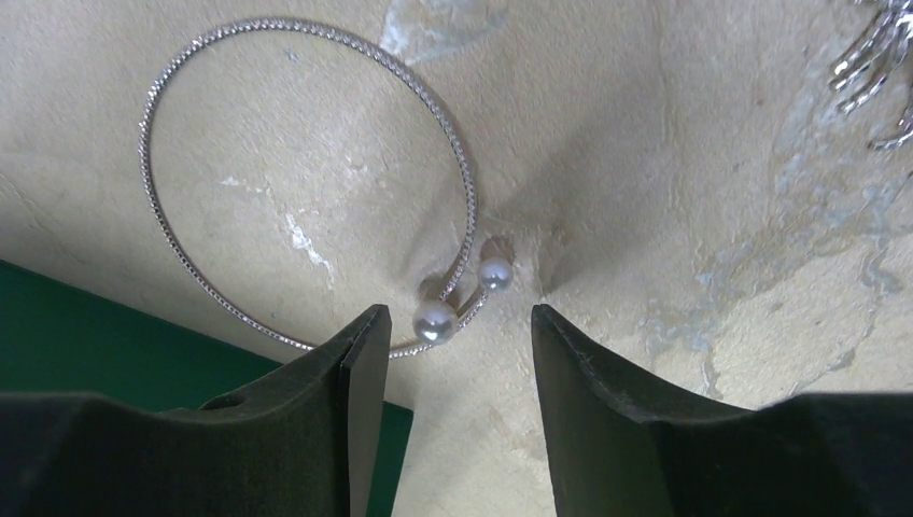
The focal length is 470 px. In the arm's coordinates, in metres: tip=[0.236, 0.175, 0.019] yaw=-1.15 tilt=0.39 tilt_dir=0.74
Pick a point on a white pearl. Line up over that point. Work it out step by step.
White pearl: at (435, 320)
Spot straight below the gripper: (464, 293)
Offset right in the image ≈ -0.008 m
Offset up in the image ≈ -0.004 m
Image right, in the arm's axes = (cos(yaw), sin(yaw)) = (cos(-1.15), sin(-1.15)) = (0.408, -0.913)
Image up, in the arm's axes = (-sin(yaw), cos(yaw)) = (0.913, 0.408)
Move = offset right * image right + offset up * image up = -0.008 * (0.408, -0.913) + (-0.004) * (0.913, 0.408) = (-0.007, 0.006) m
New position = tip + move = (0.236, 0.175) + (-0.007, 0.006) = (0.229, 0.181) m
Distance to move = sqrt((-0.007)^2 + 0.006^2) = 0.009 m
Lined up already (within 0.02 m)? 0.009 < 0.02, so yes
